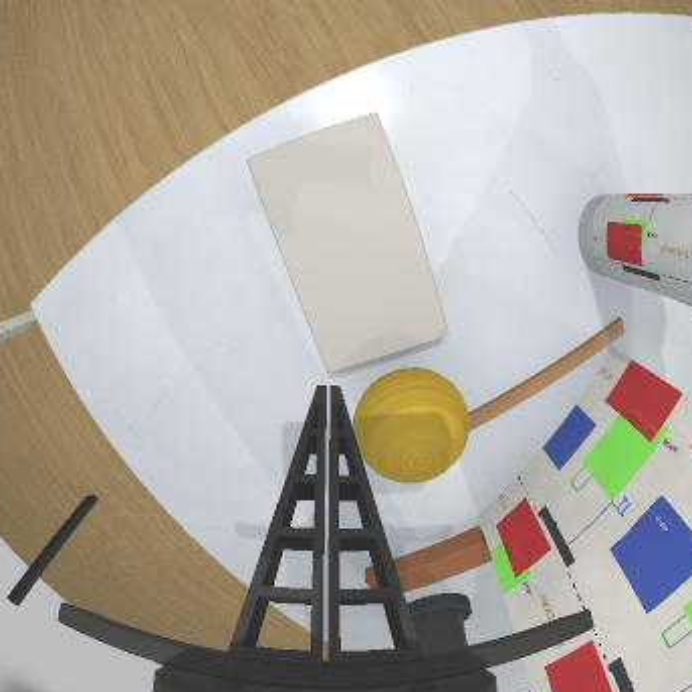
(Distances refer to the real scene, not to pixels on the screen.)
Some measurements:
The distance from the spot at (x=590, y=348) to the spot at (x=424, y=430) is 0.150 m.
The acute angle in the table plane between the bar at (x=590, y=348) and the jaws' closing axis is 32°.
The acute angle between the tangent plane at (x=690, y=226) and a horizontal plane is 90°.
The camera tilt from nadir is 21°.
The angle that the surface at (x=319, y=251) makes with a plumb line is 90°.
